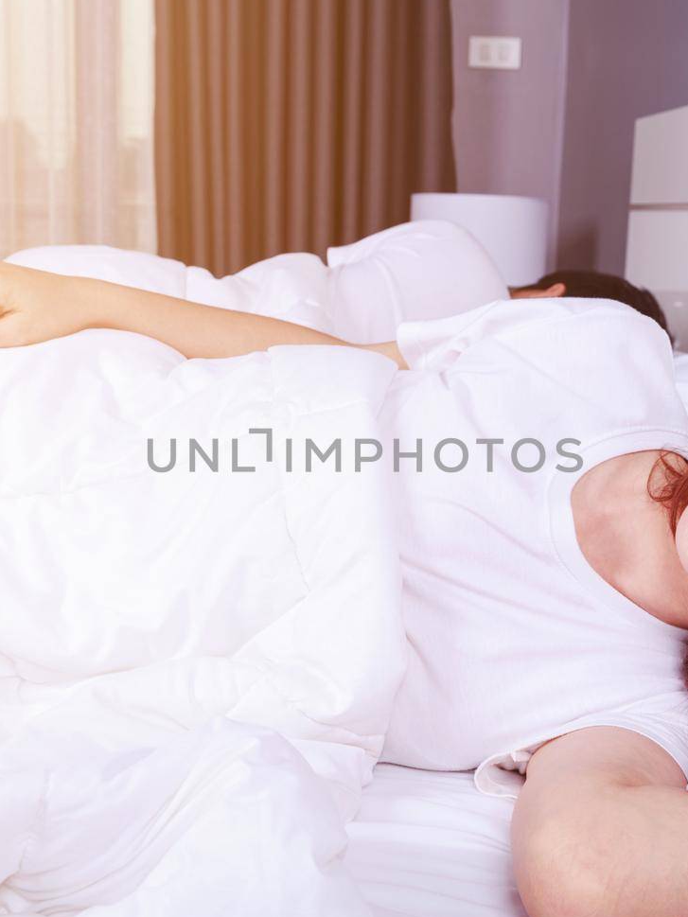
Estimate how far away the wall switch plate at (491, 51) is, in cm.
358.2
